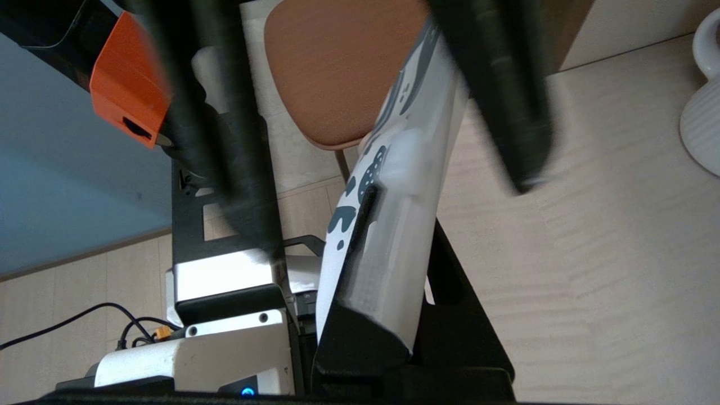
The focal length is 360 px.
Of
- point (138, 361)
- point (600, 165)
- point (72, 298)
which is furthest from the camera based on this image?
point (72, 298)

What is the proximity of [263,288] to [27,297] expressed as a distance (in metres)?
1.505

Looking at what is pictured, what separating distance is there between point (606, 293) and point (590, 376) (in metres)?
0.060

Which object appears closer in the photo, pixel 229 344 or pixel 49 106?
pixel 229 344

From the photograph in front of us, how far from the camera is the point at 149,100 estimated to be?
361mm

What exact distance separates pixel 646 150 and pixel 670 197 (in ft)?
0.135

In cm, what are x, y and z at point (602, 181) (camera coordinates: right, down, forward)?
(19.2, -1.7, 28.9)

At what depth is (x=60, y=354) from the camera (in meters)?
1.280

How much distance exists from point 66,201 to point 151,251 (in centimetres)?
36.9

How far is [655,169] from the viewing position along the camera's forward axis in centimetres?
28.2

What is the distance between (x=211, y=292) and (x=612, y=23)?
0.519 m

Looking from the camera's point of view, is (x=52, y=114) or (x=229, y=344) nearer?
(x=229, y=344)

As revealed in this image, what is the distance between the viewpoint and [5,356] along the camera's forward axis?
4.364 feet

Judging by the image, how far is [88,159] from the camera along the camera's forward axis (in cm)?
87.8

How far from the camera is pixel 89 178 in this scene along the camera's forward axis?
92.8 cm

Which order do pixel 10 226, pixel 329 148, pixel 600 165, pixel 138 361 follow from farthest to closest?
pixel 10 226, pixel 329 148, pixel 600 165, pixel 138 361

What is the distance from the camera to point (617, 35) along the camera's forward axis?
289 mm

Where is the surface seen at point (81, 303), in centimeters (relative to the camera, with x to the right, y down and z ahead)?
(-103.7, 37.1, 131.0)

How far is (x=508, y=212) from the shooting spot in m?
0.296

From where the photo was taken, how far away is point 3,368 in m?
1.323

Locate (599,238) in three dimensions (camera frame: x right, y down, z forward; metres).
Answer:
(0.181, 0.027, 0.276)

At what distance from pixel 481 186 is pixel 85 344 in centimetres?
154.4

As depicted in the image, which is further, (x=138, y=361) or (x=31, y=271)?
(x=31, y=271)
